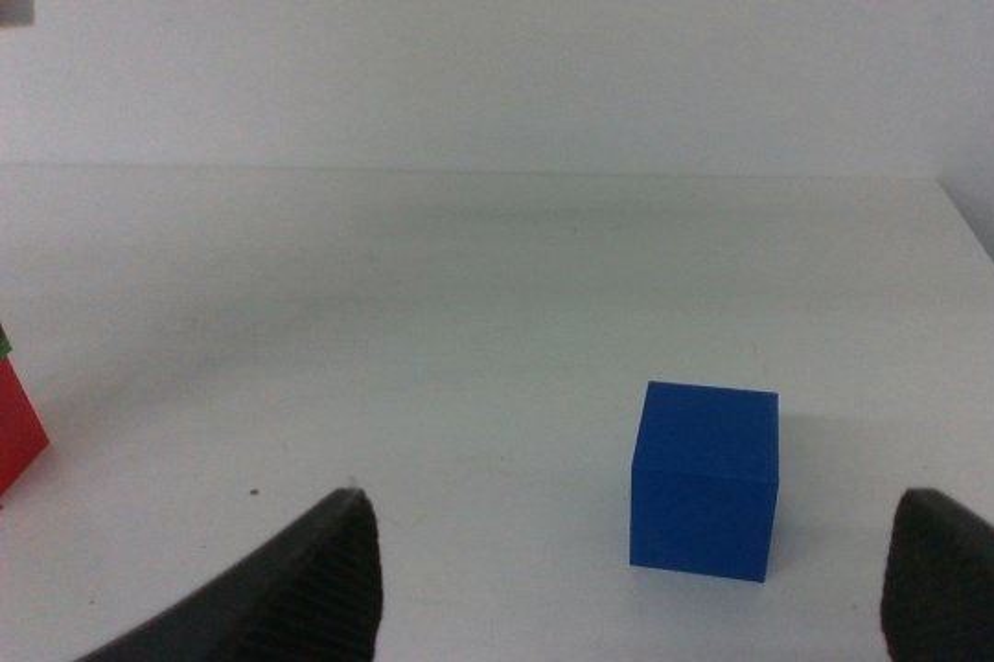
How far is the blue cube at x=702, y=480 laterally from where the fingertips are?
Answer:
Right: 1.2 in
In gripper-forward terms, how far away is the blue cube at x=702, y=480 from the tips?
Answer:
5.7 in
